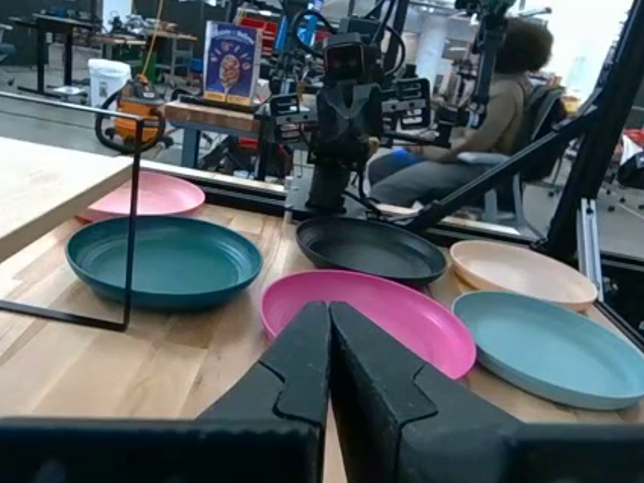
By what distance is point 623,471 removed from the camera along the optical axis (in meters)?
0.037

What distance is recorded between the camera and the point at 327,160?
2.412 ft

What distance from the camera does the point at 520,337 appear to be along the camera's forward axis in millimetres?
552

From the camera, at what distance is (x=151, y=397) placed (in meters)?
0.348

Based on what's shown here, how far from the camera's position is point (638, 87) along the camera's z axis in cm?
71.2

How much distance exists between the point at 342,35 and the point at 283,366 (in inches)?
22.83

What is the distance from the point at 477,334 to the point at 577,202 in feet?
1.159

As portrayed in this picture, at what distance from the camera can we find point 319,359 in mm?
75

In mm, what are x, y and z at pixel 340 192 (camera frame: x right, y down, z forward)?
(27, -76, 761)

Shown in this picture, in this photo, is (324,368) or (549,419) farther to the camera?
(549,419)

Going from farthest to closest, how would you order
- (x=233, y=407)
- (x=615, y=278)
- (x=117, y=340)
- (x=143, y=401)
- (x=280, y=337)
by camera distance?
(x=615, y=278), (x=117, y=340), (x=143, y=401), (x=280, y=337), (x=233, y=407)

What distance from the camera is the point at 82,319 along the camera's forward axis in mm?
413

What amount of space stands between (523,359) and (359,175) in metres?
0.370

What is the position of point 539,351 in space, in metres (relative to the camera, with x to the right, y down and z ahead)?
(0.227, 0.116, 0.532)

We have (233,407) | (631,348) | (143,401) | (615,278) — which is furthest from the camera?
(615,278)

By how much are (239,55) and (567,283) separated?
176.6 centimetres

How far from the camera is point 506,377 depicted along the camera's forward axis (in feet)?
1.525

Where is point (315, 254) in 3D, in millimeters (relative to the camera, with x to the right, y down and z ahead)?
(-10, 16, 606)

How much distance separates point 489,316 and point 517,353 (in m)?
0.070

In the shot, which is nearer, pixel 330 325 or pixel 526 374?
pixel 330 325

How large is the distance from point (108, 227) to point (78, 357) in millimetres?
192

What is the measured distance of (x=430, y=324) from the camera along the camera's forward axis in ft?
1.674

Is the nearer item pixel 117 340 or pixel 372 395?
pixel 372 395
